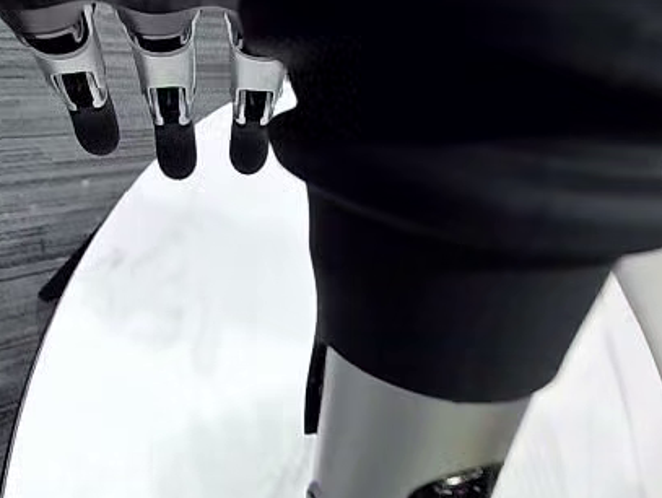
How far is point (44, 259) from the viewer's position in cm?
62.7

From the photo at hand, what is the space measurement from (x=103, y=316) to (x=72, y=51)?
7.42 inches

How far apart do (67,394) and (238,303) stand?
12.1 cm

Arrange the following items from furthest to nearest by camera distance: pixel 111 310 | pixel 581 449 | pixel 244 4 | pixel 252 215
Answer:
pixel 581 449 → pixel 252 215 → pixel 111 310 → pixel 244 4

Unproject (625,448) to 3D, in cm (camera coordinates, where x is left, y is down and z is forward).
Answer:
(-33.2, 22.7, 62.4)

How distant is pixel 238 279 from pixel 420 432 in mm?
287

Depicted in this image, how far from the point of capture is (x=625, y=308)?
716 millimetres

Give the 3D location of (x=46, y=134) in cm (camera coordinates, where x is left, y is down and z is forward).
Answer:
(41.2, -16.6, 66.5)

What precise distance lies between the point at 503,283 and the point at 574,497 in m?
0.59

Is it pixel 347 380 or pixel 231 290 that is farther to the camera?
pixel 231 290

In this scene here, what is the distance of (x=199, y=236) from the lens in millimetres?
329

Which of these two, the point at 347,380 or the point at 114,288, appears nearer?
the point at 347,380

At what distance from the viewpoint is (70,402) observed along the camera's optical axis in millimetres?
254

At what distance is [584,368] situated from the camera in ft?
2.00

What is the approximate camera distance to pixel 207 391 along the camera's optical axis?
1.015 feet

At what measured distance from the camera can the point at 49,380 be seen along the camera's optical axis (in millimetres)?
250

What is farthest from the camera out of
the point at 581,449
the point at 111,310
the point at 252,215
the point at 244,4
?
the point at 581,449

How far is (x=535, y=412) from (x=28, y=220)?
0.65 meters

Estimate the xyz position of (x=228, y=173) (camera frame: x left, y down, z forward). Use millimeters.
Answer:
(77, -56, 354)

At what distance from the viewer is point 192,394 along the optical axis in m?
0.30

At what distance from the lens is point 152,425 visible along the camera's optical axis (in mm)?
282

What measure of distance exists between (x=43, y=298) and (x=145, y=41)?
0.60m

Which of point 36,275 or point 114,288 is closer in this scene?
point 114,288
